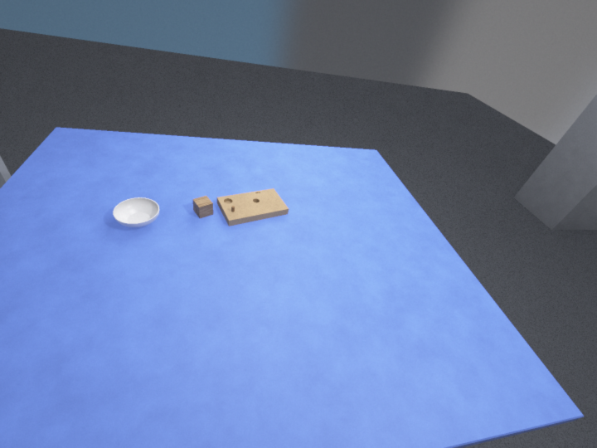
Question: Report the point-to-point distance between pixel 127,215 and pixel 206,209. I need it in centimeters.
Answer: 17.0 cm

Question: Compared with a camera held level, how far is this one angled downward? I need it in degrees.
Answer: 40 deg

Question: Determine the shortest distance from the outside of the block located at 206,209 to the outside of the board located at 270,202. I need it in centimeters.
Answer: 2.1 cm

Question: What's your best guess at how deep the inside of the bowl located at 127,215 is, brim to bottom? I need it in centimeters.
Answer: 2.5 cm

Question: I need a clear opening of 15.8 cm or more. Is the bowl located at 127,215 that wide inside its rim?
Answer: no

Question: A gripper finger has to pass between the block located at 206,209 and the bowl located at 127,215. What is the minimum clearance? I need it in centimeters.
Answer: 7.4 cm

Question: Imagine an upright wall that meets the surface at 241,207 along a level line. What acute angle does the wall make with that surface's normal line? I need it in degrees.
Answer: 0 deg

